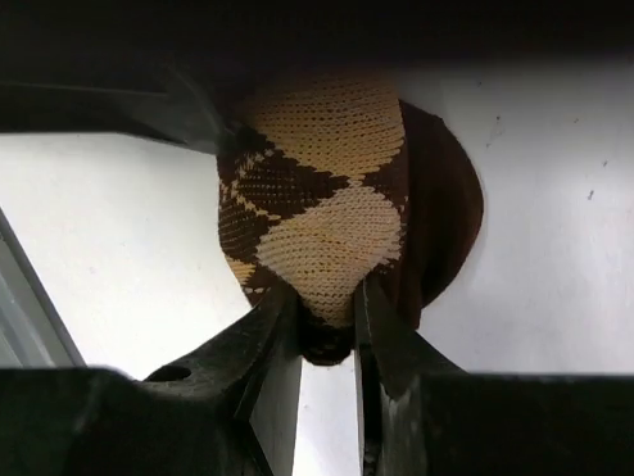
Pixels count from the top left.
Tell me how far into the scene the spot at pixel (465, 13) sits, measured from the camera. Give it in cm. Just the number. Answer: 13.6
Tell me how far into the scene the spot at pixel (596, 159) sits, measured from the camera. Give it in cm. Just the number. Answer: 14.1
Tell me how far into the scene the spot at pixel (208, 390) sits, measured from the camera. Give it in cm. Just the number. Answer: 6.3
